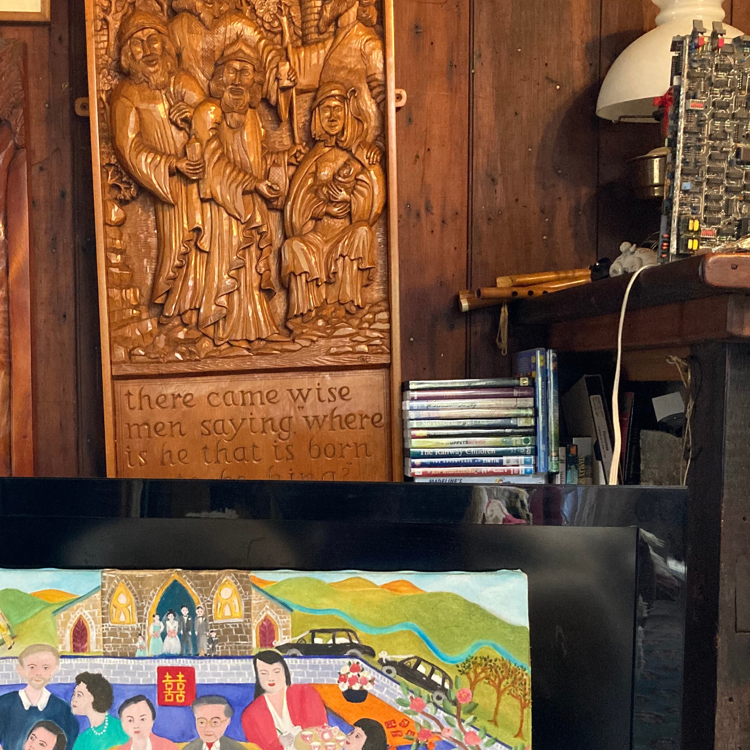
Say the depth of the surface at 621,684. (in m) 1.42 m
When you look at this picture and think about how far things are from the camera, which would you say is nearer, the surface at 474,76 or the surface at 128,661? the surface at 128,661
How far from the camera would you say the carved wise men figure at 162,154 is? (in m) 1.80 m
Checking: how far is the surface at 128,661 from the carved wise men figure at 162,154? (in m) 0.76 m
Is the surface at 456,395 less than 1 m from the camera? no
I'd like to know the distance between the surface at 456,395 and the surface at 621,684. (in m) 0.49 m
